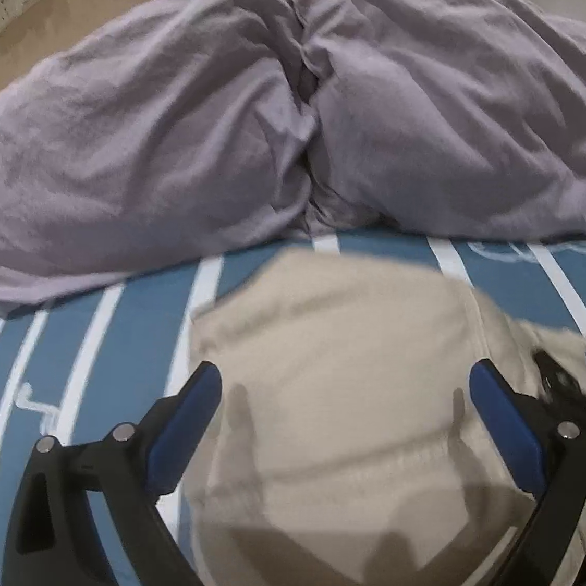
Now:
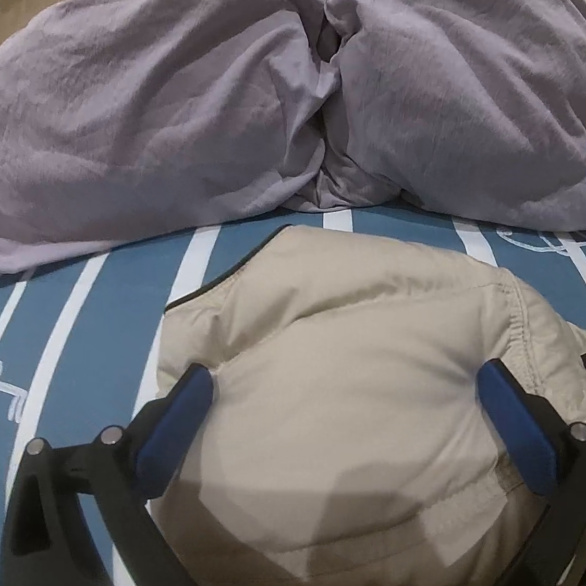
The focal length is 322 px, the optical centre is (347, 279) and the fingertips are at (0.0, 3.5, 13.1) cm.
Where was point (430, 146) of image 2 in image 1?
[401, 175]
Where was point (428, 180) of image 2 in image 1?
[403, 205]
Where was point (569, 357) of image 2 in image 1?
[521, 355]
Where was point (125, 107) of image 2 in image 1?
[134, 156]
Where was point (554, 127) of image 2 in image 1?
[513, 147]
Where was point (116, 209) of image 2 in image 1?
[130, 245]
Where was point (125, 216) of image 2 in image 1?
[138, 251]
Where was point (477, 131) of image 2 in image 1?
[440, 158]
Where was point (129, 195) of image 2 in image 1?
[141, 232]
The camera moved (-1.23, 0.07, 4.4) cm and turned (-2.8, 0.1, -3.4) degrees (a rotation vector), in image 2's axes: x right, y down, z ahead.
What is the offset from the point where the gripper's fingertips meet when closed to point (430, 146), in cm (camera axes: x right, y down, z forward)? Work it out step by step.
In image 1: (401, 175)
Lens distortion: too large to triangulate
Estimated depth ≈ 24.8 cm
Right of the camera ≈ 7.0 cm
Down from the camera ≈ -11.2 cm
Offset = (right, down, depth) - fingertips = (7.0, -11.2, 24.8) - (0.0, 3.5, 13.1) = (7.0, -14.7, 11.7) cm
Would the fingertips close on that exact spot? no
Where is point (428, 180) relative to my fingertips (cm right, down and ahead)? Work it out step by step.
In image 1: (403, 205)
Lens distortion: too large to triangulate
Estimated depth ≈ 27.4 cm
Right of the camera ≈ 7.3 cm
Down from the camera ≈ -9.0 cm
Offset = (right, down, depth) - fingertips = (7.3, -9.0, 27.4) - (0.0, 3.5, 13.1) = (7.3, -12.5, 14.3) cm
Would the fingertips close on that exact spot? no
